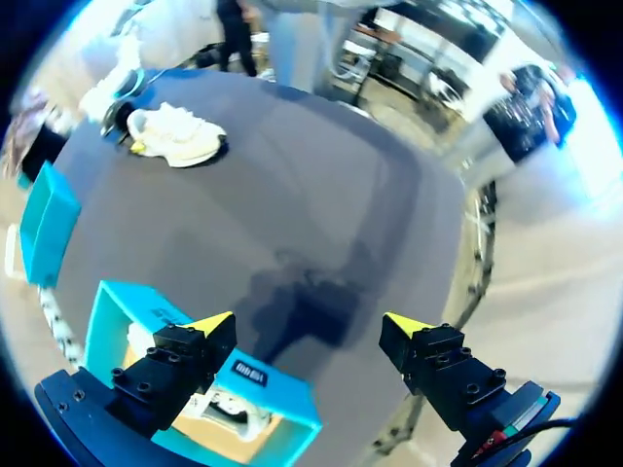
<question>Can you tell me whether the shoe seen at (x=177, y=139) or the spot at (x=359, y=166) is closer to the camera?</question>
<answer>The shoe seen at (x=177, y=139) is nearer the lens.</answer>
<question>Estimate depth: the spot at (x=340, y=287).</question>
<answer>I'd say 15 inches.</answer>
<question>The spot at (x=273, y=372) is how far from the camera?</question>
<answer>Around 12 inches.</answer>
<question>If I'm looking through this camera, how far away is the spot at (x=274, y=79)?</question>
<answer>31 inches from the camera.</answer>
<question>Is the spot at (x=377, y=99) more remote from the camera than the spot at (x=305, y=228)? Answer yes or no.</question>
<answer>Yes.</answer>
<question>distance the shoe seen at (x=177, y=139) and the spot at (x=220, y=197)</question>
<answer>Somewhere around 6 inches.</answer>
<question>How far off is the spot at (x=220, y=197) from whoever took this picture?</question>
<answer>The depth is 15 inches.</answer>
